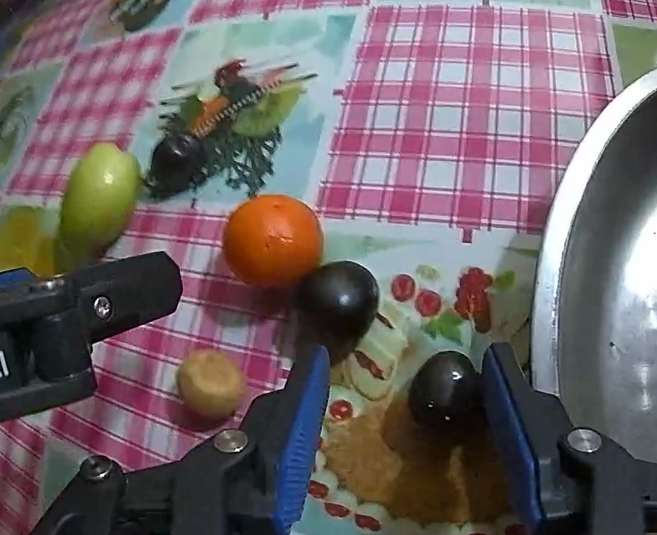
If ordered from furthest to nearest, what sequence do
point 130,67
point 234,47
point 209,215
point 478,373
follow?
1. point 130,67
2. point 234,47
3. point 209,215
4. point 478,373

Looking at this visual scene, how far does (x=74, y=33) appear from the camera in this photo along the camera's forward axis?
0.312m

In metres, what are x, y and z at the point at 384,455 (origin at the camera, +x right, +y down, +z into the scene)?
(0.017, 0.065, 0.147)

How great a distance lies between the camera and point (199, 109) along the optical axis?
0.227 metres

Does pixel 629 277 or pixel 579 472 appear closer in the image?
pixel 579 472

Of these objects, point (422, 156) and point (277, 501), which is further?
point (422, 156)

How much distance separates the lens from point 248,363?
17.3cm

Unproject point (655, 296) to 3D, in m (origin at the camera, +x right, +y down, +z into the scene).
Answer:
(0.114, 0.012, 0.131)

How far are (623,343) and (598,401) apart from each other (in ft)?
0.077

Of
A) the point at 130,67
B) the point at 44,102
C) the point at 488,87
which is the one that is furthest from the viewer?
the point at 44,102

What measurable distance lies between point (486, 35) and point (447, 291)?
0.127 meters

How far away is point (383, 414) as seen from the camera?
0.152 meters

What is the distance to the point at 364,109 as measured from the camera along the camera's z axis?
0.192 m

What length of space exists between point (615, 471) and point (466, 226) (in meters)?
0.114

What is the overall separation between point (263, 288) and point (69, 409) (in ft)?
0.403

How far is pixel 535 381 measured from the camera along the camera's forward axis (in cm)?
11.1

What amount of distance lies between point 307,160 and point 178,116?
90mm

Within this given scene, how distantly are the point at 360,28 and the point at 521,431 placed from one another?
0.205 meters

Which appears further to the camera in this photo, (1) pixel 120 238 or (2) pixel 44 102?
(2) pixel 44 102

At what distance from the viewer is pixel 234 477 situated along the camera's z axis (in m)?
0.075

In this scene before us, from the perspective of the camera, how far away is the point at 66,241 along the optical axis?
0.643 ft

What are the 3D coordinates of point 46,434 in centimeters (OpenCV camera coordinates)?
(-15.0, 8.7, 19.4)

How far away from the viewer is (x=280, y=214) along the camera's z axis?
15.5 cm
